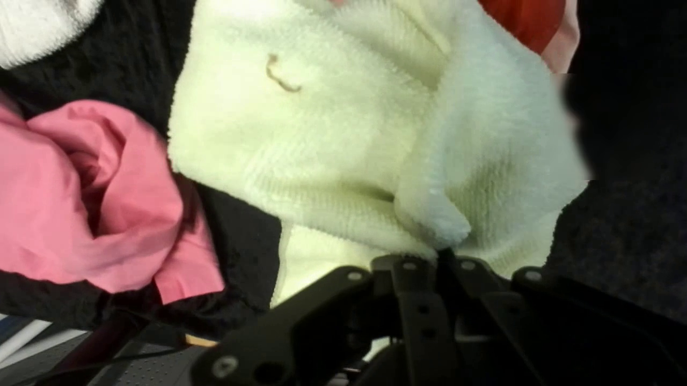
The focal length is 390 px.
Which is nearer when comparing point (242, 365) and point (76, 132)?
point (242, 365)

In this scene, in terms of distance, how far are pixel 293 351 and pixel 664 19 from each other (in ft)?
0.963

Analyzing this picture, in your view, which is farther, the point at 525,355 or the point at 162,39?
the point at 162,39

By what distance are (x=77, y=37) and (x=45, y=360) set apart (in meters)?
1.096

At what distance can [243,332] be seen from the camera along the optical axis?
0.095m

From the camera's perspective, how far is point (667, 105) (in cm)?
25.8

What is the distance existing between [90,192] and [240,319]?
172mm

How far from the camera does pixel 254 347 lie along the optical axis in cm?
8.9

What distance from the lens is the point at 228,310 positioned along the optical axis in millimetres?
377

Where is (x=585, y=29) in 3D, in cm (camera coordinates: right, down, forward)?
(15.2, -10.5, 25.0)

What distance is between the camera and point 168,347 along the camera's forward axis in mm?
393

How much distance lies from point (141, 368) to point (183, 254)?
97.6 centimetres

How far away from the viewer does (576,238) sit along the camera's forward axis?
297 mm

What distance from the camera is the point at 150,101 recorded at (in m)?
0.317

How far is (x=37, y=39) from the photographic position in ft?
0.976

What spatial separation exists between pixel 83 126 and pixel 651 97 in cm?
40.6

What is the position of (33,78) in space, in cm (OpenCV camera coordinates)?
(-25.8, -9.7, 32.7)

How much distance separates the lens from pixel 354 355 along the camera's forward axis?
0.397ft

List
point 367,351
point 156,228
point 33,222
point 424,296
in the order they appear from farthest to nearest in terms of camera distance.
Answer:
point 33,222 → point 156,228 → point 367,351 → point 424,296

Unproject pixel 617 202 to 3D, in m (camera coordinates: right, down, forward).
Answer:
(0.196, 0.005, 0.283)

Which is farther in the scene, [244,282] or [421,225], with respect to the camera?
[244,282]

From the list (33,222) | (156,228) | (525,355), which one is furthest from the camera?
(33,222)

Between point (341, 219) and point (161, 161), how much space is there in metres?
0.212
